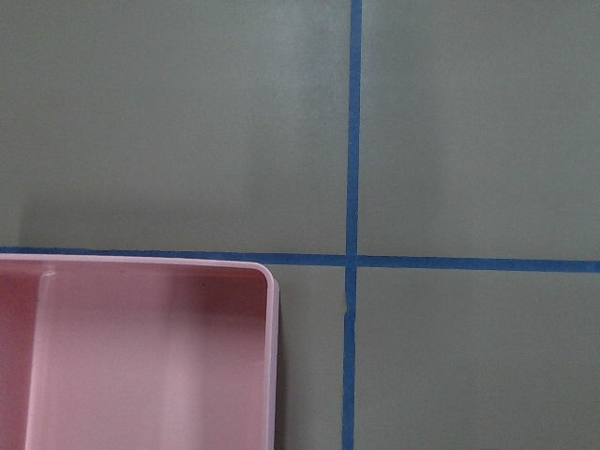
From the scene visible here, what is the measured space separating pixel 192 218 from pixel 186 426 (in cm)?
18.4

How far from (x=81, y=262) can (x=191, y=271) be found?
91 mm

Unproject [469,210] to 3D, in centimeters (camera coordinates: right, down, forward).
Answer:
(15.1, -1.2, 38.9)

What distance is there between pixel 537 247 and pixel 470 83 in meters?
0.161

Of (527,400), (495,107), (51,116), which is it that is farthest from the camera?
(51,116)

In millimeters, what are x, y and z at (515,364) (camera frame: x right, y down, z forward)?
(184, 121, 372)

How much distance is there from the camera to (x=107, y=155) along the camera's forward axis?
0.417 meters

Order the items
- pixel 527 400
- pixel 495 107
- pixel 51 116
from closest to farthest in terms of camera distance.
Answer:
1. pixel 527 400
2. pixel 495 107
3. pixel 51 116

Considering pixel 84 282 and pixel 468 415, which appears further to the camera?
pixel 84 282

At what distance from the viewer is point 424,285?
15.11 inches

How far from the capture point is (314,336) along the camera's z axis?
15.16 inches

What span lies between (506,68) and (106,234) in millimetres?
404

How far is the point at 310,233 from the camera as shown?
39.6cm

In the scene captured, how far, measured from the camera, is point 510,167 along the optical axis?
390 millimetres

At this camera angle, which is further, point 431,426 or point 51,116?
point 51,116

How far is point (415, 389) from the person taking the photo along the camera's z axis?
375 millimetres

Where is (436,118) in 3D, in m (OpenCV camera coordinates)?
(0.125, -0.097, 0.400)

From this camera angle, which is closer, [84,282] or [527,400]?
[527,400]

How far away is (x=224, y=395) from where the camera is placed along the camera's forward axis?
1.252 ft

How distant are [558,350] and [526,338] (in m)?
0.028

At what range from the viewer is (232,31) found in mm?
422

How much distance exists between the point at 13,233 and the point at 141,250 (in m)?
0.127

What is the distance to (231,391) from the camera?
38.2cm
